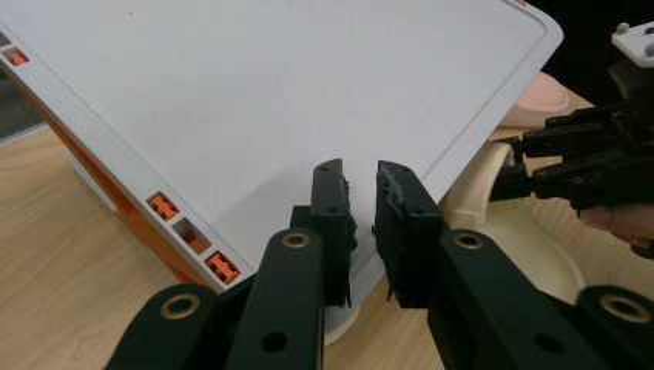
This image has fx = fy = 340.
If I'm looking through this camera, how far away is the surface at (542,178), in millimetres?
The surface at (542,178) sits about 213 mm away.
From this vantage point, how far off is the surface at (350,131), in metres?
Looks like 0.120 m.
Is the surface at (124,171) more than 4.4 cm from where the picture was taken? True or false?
True.
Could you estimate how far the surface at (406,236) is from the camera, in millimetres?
Estimated at 76 mm.
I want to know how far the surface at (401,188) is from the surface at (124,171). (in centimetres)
8.3 cm
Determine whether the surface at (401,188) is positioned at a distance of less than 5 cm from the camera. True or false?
False.
